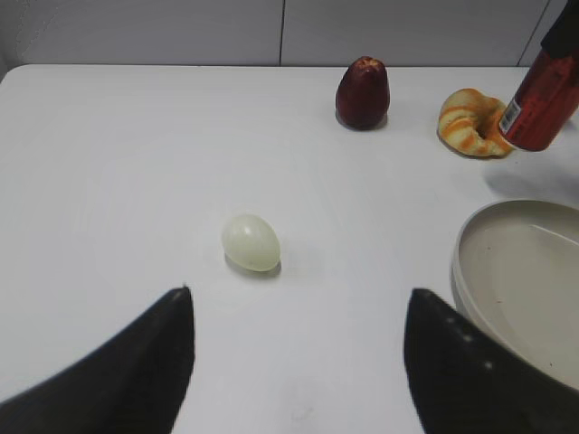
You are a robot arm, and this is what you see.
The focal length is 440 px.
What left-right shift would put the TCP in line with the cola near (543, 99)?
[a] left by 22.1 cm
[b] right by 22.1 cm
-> [b] right by 22.1 cm
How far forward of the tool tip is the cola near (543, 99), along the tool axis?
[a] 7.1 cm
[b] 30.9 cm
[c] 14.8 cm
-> [b] 30.9 cm
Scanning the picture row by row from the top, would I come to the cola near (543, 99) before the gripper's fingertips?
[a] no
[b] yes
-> [b] yes
